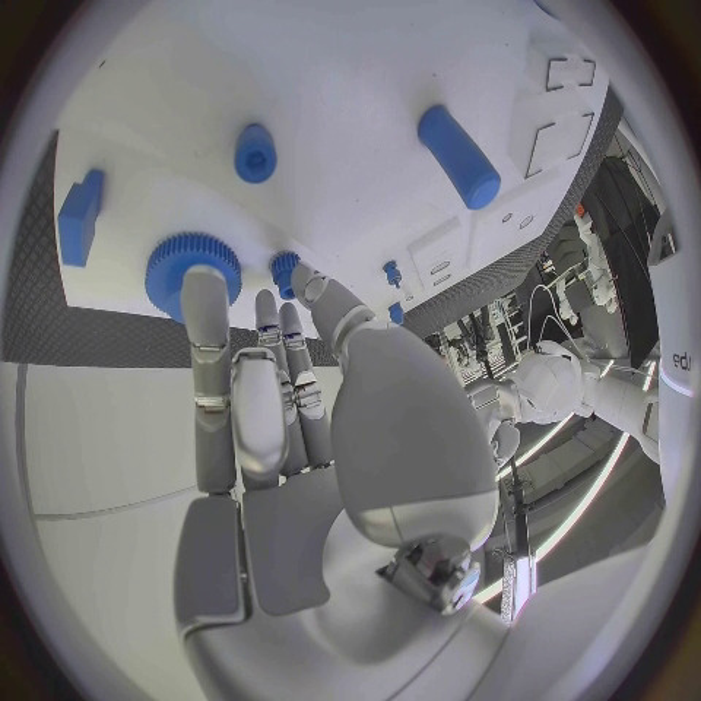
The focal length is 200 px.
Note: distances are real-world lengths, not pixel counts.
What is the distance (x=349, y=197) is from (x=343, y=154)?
0.03m

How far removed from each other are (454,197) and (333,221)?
100mm

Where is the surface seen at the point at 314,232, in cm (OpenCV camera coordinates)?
(-1.7, -5.4, 10.6)

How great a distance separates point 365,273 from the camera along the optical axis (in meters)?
0.18

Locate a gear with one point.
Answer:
(168, 273)

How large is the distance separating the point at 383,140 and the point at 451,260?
170mm

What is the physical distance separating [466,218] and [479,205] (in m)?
0.12

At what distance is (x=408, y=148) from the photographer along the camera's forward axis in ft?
0.23

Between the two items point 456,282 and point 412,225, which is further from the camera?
point 456,282

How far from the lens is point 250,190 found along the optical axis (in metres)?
0.07

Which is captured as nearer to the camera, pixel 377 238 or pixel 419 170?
pixel 419 170

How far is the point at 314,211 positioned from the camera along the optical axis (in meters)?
0.09

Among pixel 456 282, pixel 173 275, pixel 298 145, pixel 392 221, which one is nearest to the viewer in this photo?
pixel 298 145

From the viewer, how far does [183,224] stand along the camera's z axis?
73mm

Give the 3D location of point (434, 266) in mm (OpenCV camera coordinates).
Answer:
(99, -74, 197)

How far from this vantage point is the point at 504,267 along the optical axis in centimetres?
30.9

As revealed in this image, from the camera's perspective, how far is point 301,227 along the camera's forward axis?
9.8 centimetres

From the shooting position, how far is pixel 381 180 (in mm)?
87
